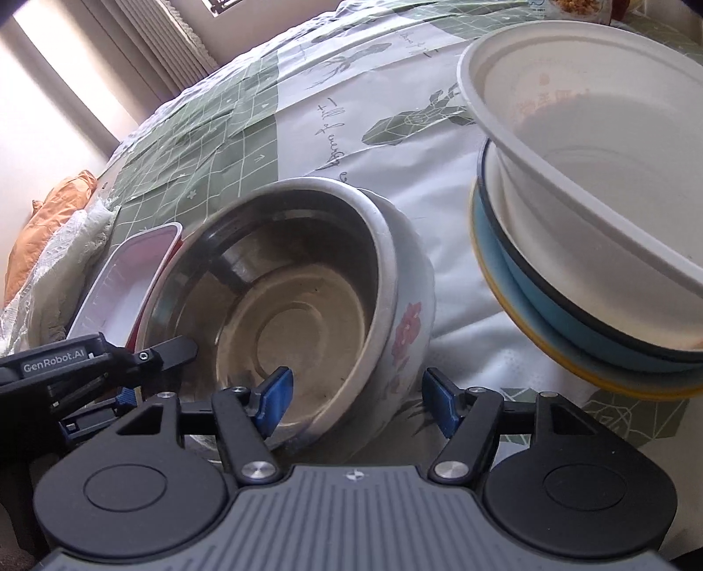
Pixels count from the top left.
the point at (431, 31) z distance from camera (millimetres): 405
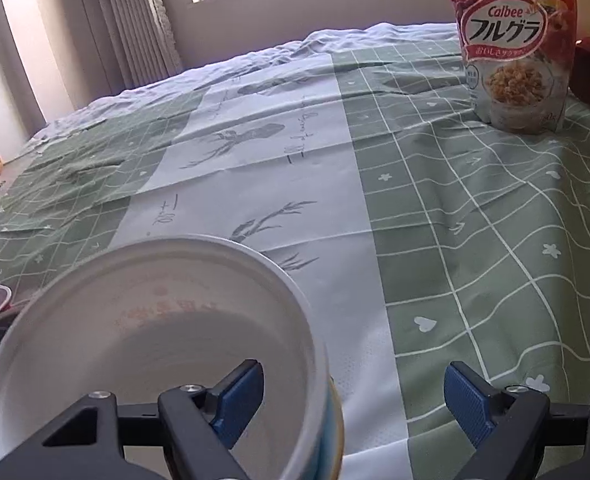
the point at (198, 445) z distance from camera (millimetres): 66
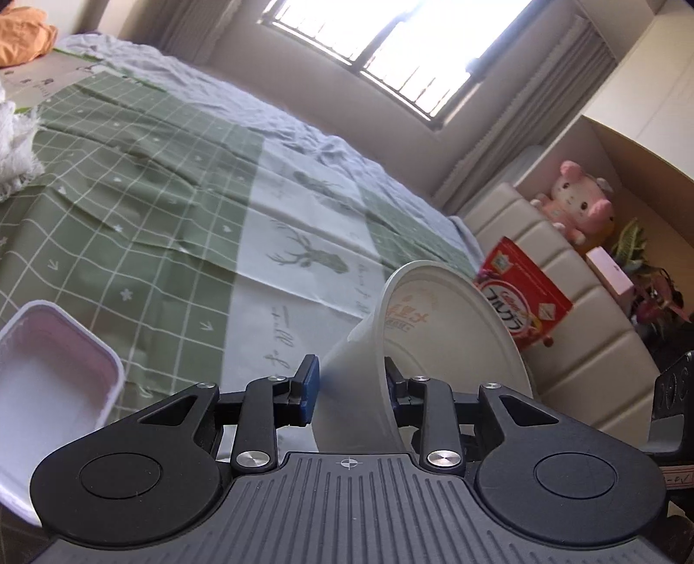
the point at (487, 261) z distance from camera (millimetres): 678
